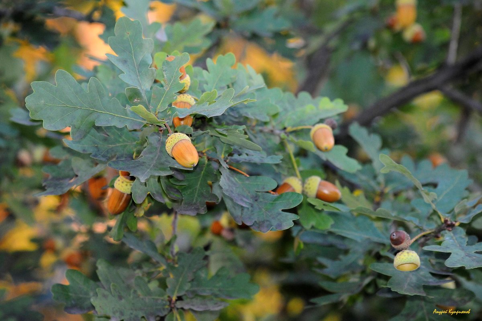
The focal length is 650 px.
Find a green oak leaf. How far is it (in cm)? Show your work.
Pixel: (77, 106)
Opposite edges: (27, 96), (144, 121)
Size in the image = sqrt((144 - 27)**2 + (121 - 96)**2) = 120 px
True size ~ 7.9 cm
Depth = focal length * true size / size in the image = 650 * 7.9 / 120 = 42.8 cm
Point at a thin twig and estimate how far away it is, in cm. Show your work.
Pixel: (174, 233)
Opposite edges: (172, 256), (175, 210)
Size in the image = sqrt((175 - 172)**2 + (256 - 210)**2) = 46 px
True size ~ 3.7 cm
Depth = focal length * true size / size in the image = 650 * 3.7 / 46 = 52.3 cm
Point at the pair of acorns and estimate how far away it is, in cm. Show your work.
Pixel: (311, 188)
Opposite edges: (281, 184), (340, 193)
Size in the image = sqrt((340 - 281)**2 + (193 - 184)**2) = 60 px
True size ~ 4.6 cm
Depth = focal length * true size / size in the image = 650 * 4.6 / 60 = 49.8 cm
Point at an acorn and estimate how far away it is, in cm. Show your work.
Pixel: (120, 194)
Opposite edges: (113, 215), (127, 171)
Size in the image = sqrt((127 - 113)**2 + (215 - 171)**2) = 46 px
True size ~ 3.2 cm
Depth = focal length * true size / size in the image = 650 * 3.2 / 46 = 45.2 cm
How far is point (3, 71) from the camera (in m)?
0.688
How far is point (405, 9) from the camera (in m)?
0.778
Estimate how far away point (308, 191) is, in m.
0.501
